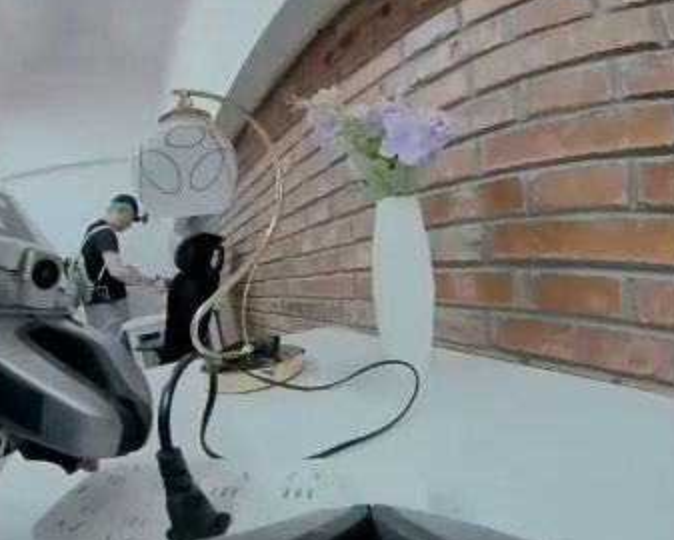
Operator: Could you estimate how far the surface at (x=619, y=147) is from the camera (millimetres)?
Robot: 243 millimetres
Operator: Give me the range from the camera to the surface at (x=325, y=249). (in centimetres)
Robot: 74.4 centimetres
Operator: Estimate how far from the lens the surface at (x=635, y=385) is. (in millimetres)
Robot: 217 millimetres
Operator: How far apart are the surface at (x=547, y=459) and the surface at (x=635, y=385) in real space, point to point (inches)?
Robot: 7.1 inches
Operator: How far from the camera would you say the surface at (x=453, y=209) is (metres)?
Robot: 0.432 metres
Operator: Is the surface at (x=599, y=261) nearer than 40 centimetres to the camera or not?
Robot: yes
